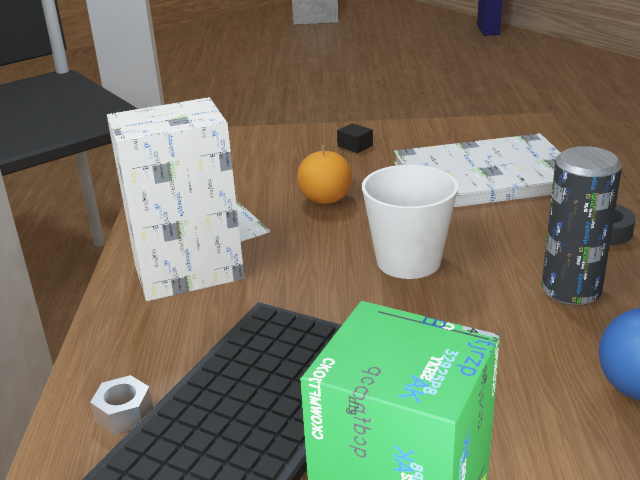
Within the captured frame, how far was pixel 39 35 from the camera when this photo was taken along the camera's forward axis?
1.806 m

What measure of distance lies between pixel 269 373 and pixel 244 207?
1.019 ft

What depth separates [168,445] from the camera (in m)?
0.576

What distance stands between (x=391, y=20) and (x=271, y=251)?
10.180ft

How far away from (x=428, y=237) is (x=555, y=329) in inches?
5.42

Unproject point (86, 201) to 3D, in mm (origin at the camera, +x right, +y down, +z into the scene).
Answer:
(-579, -95, 2027)

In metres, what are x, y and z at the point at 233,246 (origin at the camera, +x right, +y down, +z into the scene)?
(-0.081, 0.006, 0.766)

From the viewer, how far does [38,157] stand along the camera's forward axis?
58.75 inches

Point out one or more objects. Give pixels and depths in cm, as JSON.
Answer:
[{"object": "block", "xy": [355, 138], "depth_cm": 101.6}, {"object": "book", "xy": [491, 167], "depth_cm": 93.8}]

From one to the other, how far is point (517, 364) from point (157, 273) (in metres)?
0.329

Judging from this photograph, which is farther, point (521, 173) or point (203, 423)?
point (521, 173)

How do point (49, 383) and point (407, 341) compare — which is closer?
point (407, 341)

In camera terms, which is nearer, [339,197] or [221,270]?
[221,270]

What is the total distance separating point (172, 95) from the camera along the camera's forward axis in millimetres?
3022

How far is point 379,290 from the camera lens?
0.761 m

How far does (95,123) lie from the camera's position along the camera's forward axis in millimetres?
1588

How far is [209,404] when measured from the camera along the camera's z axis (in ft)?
2.006

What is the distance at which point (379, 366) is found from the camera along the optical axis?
14.44 inches
